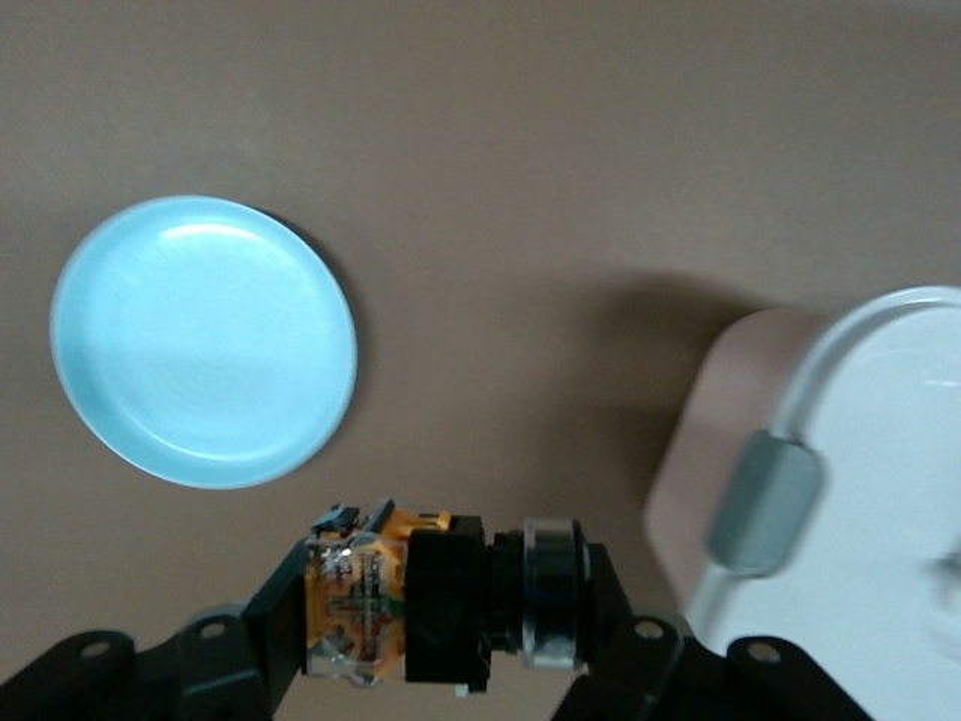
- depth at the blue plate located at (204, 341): 14.8 inches.
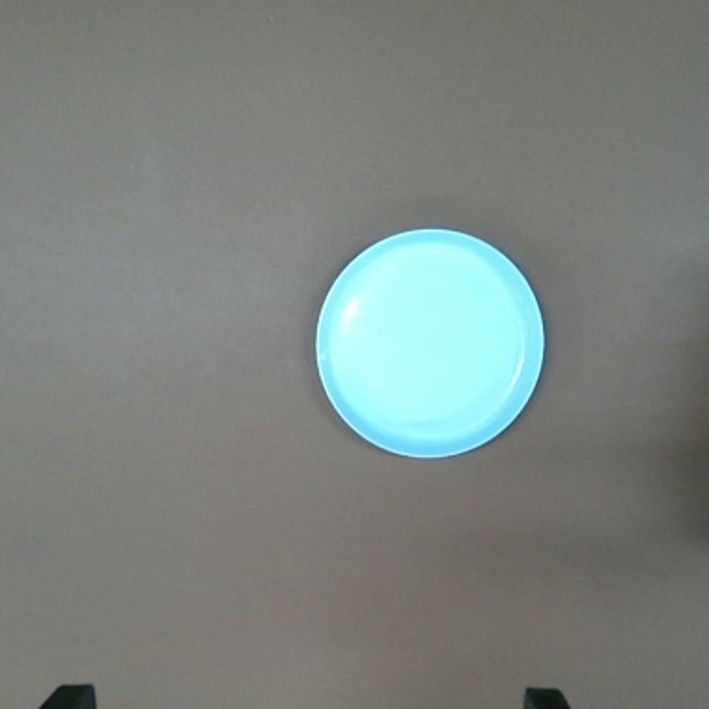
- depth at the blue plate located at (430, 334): 23.8 inches.
